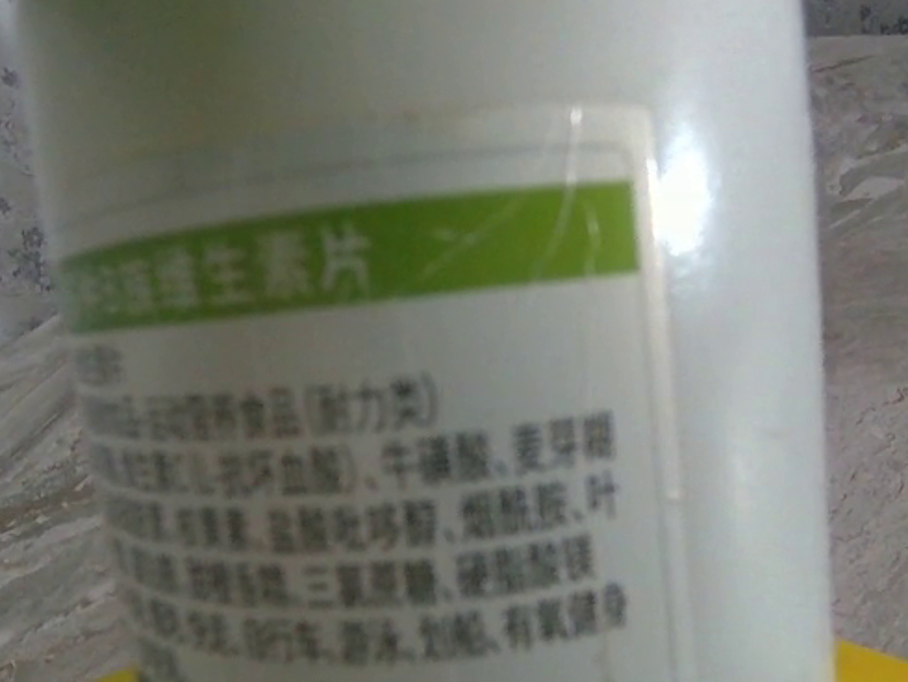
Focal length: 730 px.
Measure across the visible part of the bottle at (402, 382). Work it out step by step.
Physical size ≈ 5.3 cm
Edges: (81, 396), (820, 365)
Size in the image = sqrt((820 - 81)^2 + (396 - 365)^2) = 740 px
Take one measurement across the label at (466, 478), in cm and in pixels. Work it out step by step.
Physical size ≈ 4.0 cm
Edges: (102, 507), (671, 462)
Size in the image = sqrt((671 - 102)^2 + (507 - 462)^2) = 571 px
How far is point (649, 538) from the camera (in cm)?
4.6
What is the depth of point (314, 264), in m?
0.042
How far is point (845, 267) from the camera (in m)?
0.367
